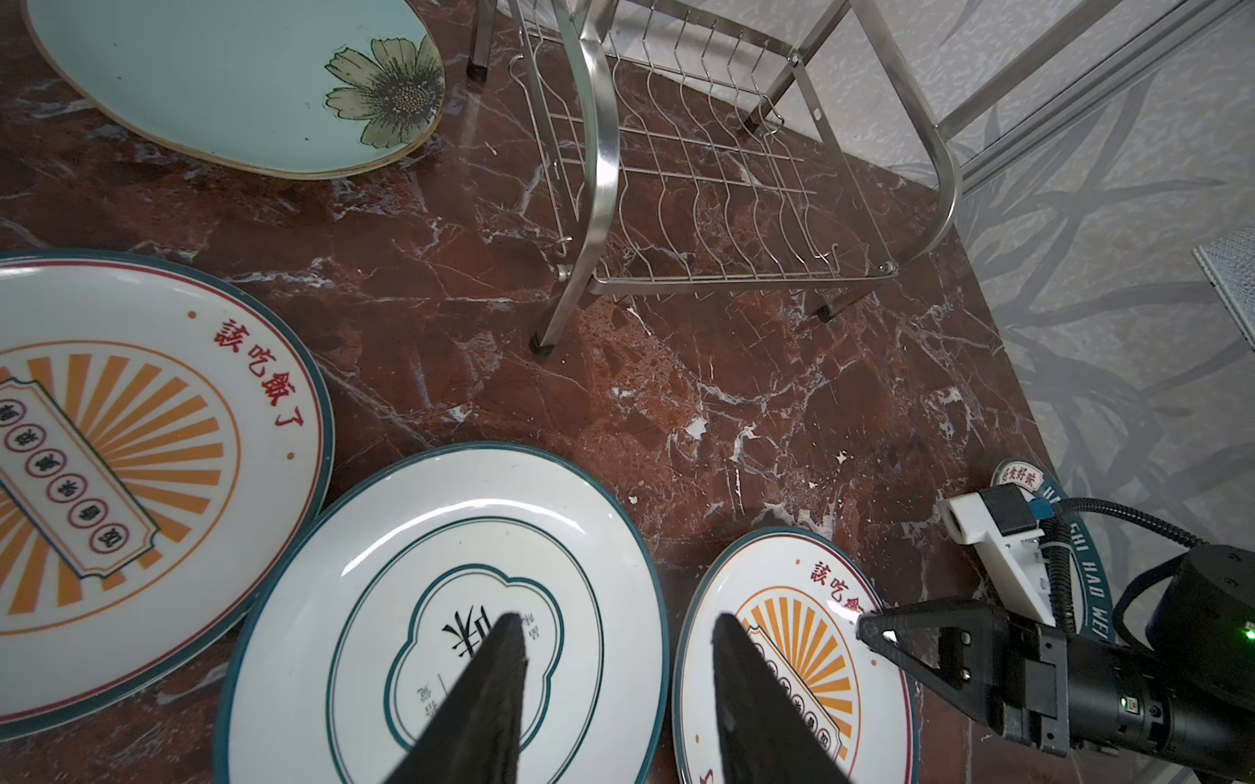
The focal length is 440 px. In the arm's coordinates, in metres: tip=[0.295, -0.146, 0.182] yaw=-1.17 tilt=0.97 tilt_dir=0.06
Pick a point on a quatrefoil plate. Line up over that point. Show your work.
Quatrefoil plate: at (461, 517)
Spot straight below the gripper: (479, 622)
Offset right in the image ≈ -0.016 m
Offset up in the image ≈ 0.049 m
Image right, in the arm's axes = (cos(yaw), sin(yaw)) = (cos(-1.17), sin(-1.17)) = (0.390, -0.921)
Image up, in the arm's axes = (-sin(yaw), cos(yaw)) = (0.921, 0.390)
Move = offset right · image right + offset up · image up = -0.016 · (0.390, -0.921) + 0.049 · (0.921, 0.390) = (0.039, 0.034) m
Goal = tip + move = (0.295, -0.146) + (0.039, 0.034) = (0.334, -0.112) m
Length of the move = √(0.039² + 0.034²) = 0.052 m
Lined up already (within 0.02 m)? 0.052 ≥ 0.02, so no
